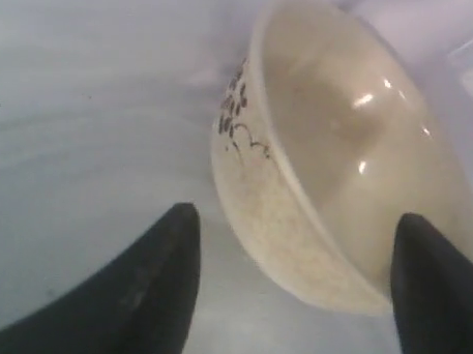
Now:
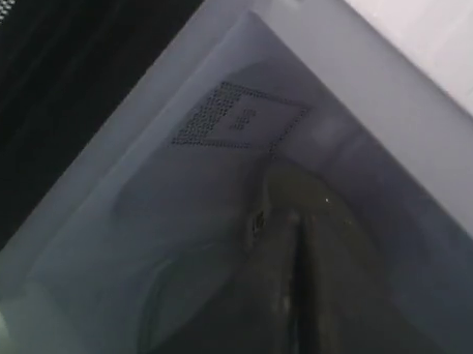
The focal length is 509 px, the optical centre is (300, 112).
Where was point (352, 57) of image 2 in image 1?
out of view
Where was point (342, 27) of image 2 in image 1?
out of view
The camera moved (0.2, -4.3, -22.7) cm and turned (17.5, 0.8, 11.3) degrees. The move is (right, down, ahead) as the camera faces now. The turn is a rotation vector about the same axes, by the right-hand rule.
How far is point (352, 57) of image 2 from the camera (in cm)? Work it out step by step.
In image 1: out of view, so can't triangulate
Depth by eye ≈ 21.4 cm
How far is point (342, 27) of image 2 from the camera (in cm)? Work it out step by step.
In image 1: out of view, so can't triangulate
Depth by eye ≈ 21.8 cm
